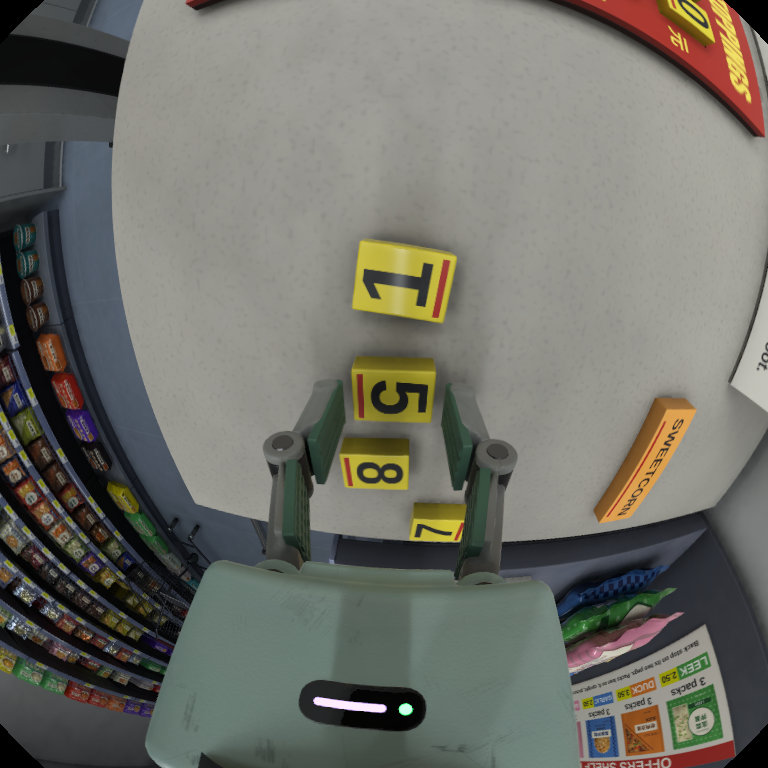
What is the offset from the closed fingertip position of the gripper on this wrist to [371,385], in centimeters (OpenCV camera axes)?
(-1.0, -1.5, 1.2)

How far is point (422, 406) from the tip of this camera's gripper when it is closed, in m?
0.02

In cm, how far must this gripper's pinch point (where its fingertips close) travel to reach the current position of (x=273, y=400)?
8.0

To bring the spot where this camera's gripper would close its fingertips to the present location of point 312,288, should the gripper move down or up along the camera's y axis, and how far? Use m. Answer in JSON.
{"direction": "up", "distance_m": 0.061}

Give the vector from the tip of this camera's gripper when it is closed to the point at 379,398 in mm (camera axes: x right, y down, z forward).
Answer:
(-6, -9, 15)

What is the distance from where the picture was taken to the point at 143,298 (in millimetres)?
145

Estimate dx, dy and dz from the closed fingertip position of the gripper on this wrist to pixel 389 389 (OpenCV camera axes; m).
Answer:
(-0.001, -0.013, 0.012)

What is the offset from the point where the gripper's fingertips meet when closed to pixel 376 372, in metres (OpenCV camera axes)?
(-0.007, -0.021, 0.008)

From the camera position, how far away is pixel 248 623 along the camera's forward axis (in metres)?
0.04

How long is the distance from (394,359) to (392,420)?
0.102ft

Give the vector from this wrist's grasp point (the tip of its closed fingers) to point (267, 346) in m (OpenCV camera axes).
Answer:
(-0.067, -0.036, 0.022)

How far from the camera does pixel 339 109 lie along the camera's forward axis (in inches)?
3.80

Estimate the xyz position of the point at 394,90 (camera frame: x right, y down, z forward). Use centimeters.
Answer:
(0.5, -12.7, 9.1)

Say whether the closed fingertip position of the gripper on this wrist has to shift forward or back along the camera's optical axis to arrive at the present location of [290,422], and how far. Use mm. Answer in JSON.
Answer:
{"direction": "forward", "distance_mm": 47}

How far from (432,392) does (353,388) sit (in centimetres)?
3.8

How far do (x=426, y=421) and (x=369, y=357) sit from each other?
43mm

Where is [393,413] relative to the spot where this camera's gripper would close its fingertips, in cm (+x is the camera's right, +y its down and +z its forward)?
(0.1, -0.1, 1.9)

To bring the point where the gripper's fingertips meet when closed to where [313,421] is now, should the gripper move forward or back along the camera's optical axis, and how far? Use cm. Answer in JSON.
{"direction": "back", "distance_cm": 2.3}

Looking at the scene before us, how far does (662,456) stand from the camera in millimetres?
162

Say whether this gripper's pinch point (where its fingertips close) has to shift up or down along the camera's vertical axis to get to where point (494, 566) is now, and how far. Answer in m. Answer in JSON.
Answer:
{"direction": "down", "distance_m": 0.033}
